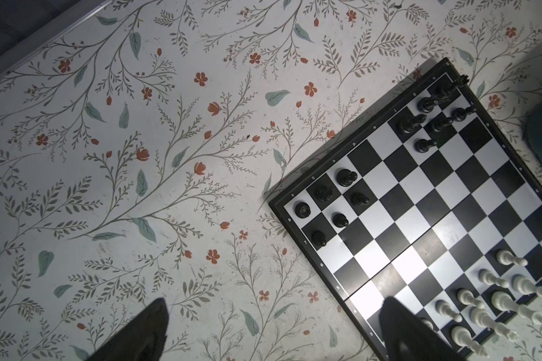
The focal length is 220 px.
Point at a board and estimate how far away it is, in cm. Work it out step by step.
Location: (399, 199)
Edge pixels: (334, 296), (520, 158)
Size in pixels = √((520 − 334)² + (296 − 158)²) = 232 px
Real size ≈ 28.0 cm
Distance from the camera = focal length × real size ÷ size in pixels = 220 × 28.0 ÷ 232 = 26.6 cm
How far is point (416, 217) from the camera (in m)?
0.26
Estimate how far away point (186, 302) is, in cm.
27.0
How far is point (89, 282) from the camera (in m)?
0.27
